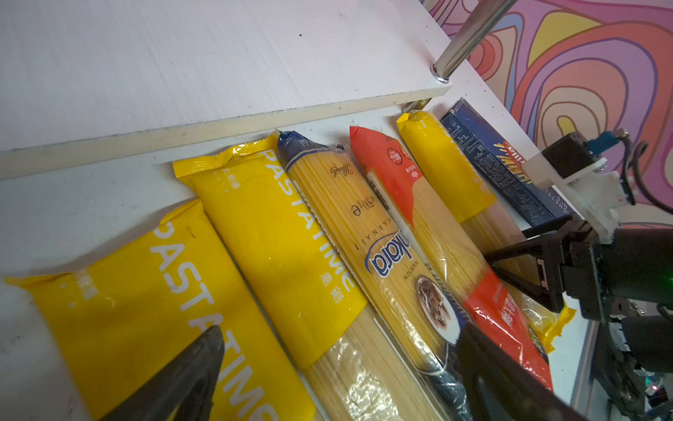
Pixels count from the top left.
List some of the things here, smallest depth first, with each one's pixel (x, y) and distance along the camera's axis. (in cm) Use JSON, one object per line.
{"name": "yellow pasta package", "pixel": [115, 321], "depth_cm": 11.8}
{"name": "yellow pasta package", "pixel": [325, 321], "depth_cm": 15.8}
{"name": "yellow pasta package", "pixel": [420, 311], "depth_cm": 18.4}
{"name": "red spaghetti package", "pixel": [442, 244], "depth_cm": 22.8}
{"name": "metal pole", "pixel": [484, 17], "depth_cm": 25.1}
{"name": "yellow pasta package", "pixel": [458, 185], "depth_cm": 29.6}
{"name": "dark blue box", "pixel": [496, 160], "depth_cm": 35.5}

